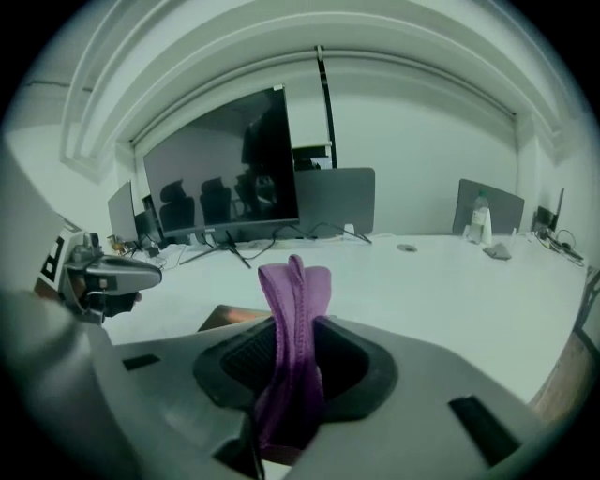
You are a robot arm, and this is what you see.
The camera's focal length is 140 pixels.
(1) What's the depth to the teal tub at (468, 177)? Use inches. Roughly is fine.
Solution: Can't see any teal tub
(2) Find the purple cloth and give the pixel.
Solution: (294, 291)
(3) How far off is the spot at pixel (267, 248) from whoever took this picture? Use inches. Roughly is fine.
Solution: 20 inches
(4) So how far away from us is the spot at pixel (388, 164) in this picture? Use inches. Roughly is fine.
Solution: 25 inches
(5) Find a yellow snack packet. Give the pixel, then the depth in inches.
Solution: No yellow snack packet in this image
